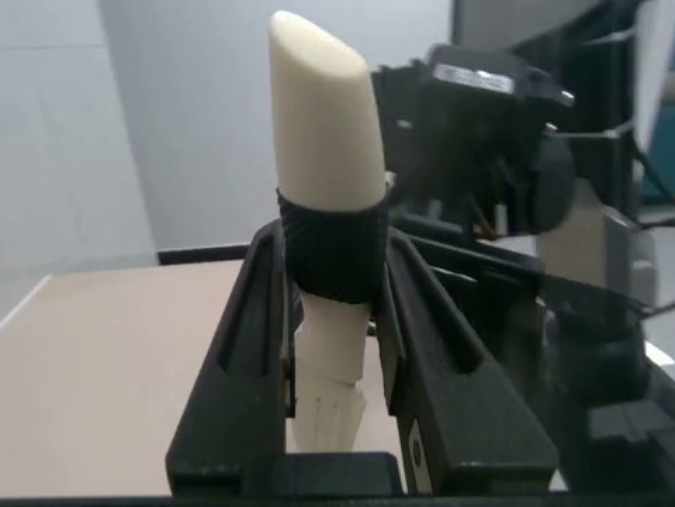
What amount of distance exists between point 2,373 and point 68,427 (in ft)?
0.548

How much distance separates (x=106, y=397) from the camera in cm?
49.7

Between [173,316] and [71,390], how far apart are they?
178 millimetres

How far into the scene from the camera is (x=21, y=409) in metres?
0.481

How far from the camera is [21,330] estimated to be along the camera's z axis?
2.057 feet

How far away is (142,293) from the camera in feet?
2.361

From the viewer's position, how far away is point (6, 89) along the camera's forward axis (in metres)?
0.691

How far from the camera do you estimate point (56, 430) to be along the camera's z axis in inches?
17.82

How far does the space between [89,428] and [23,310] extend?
33.1cm

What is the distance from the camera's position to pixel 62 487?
1.266ft

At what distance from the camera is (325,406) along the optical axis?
0.126 meters

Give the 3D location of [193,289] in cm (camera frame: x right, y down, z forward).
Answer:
(-23.8, 5.9, 72.9)

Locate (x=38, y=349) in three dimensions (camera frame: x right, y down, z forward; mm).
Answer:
(-410, 132, 584)

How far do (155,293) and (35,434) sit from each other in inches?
11.79

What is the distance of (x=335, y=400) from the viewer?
0.411 feet

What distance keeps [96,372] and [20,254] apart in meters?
0.321

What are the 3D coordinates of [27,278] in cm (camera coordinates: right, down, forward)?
(-53.2, 4.2, 72.9)
